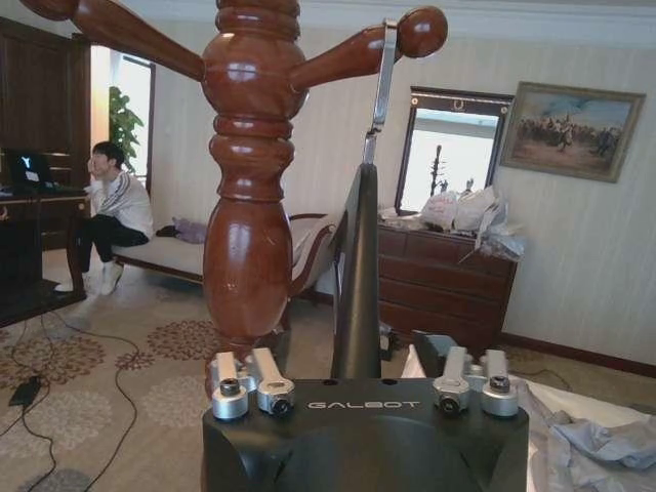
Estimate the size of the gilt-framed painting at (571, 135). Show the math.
Actual size ≈ 60.2 cm
Edges: (565, 174), (579, 88)
Apparent size = √((579 − 565)² + (174 − 88)²) = 87 px
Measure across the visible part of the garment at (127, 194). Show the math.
Actual size ≈ 35.2 cm
Edges: (116, 218), (136, 177)
Apparent size = √((136 − 116)² + (218 − 177)²) = 46 px
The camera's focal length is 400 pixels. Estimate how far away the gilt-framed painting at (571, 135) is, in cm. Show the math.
Distance = focal length × actual size / apparent size = 400 × 60.2 / 87 = 276.8 cm
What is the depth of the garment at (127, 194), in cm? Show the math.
Distance = focal length × actual size / apparent size = 400 × 35.2 / 46 = 306.1 cm
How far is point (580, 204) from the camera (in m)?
2.97
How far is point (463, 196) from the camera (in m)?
2.96
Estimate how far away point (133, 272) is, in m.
3.71
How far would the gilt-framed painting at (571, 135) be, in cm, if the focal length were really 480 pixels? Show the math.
Distance = focal length × actual size / apparent size = 480 × 60.2 / 87 = 332.1 cm
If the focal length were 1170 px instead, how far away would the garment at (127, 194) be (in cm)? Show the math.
Distance = focal length × actual size / apparent size = 1170 × 35.2 / 46 = 895.3 cm
